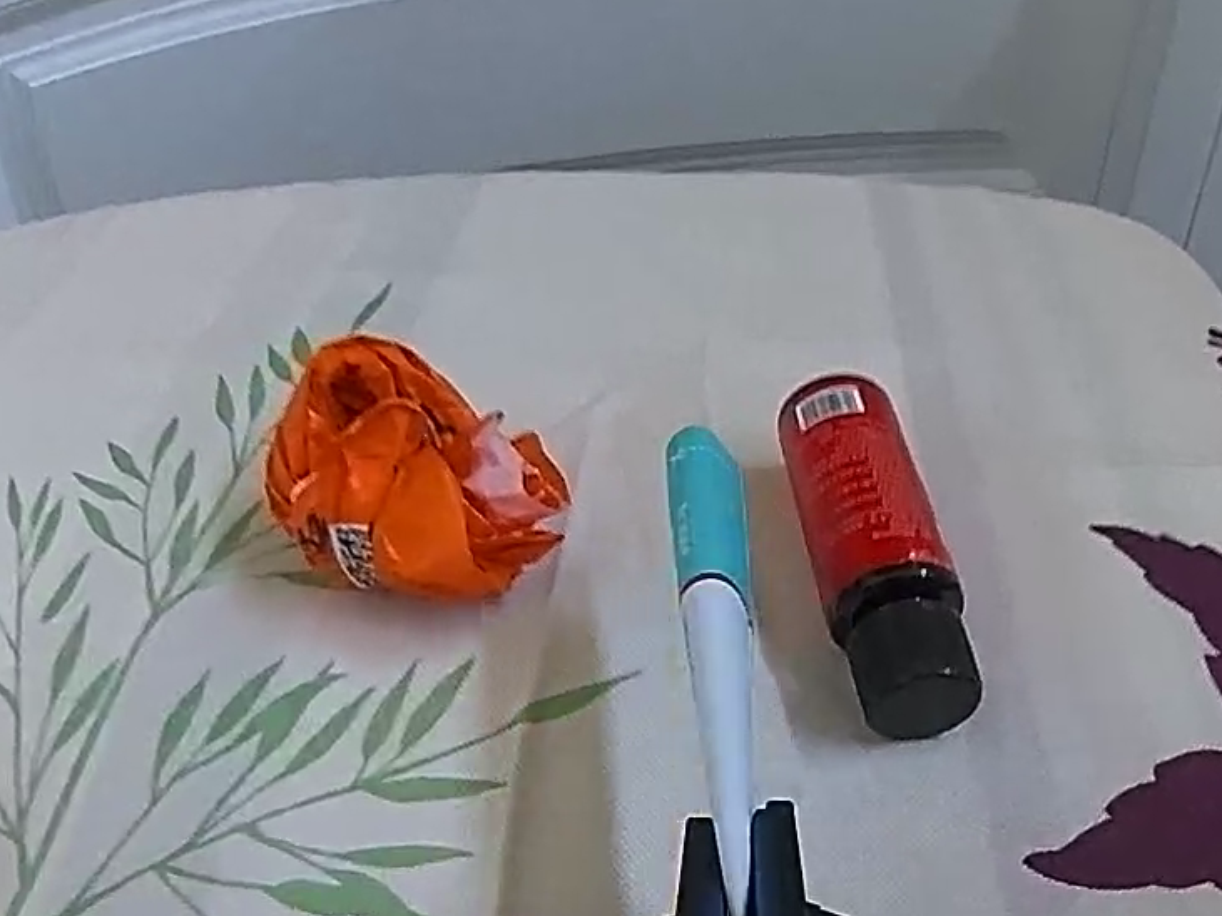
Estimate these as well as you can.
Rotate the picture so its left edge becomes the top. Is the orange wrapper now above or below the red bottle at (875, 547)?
Above
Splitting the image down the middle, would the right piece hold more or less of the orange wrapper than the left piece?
Less
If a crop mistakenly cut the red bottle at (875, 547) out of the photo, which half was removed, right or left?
Right
